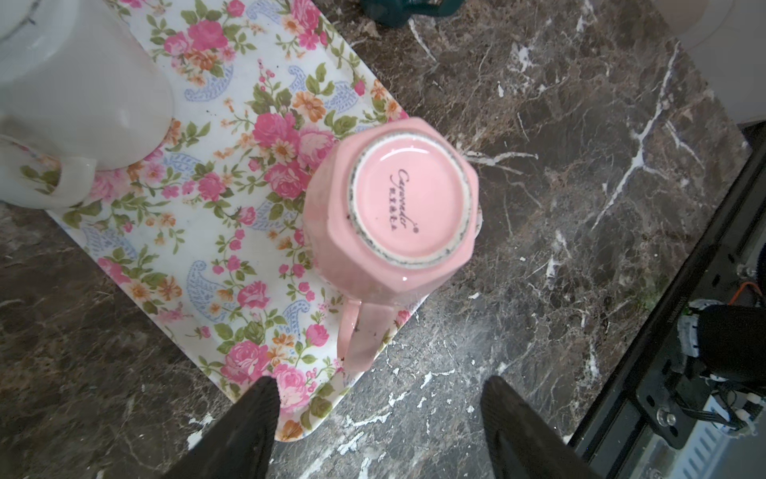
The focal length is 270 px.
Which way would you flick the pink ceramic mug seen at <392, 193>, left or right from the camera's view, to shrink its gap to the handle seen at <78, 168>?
left
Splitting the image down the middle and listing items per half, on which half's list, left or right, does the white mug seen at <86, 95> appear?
left
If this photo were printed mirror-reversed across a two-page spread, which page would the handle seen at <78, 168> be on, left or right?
right
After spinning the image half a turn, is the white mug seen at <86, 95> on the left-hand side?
no
